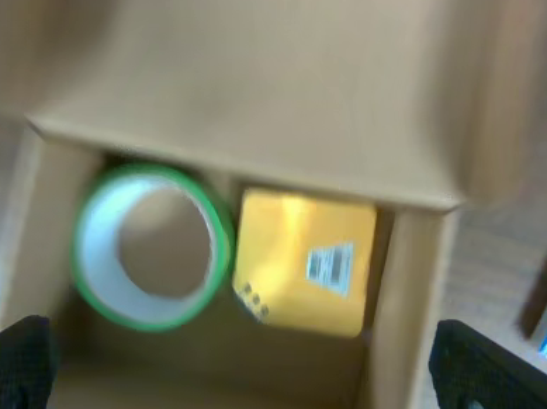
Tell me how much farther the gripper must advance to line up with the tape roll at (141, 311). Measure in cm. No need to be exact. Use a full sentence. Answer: Ignoring sideways offset, the tape roll is ahead of the fingertips along the approach axis by 13 cm.
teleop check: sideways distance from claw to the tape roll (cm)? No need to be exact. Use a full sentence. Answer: Taken left-right from the claw, the tape roll is located 6 cm left.
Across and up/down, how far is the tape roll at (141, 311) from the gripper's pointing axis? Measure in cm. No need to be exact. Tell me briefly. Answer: Move 6 cm left and 11 cm down.
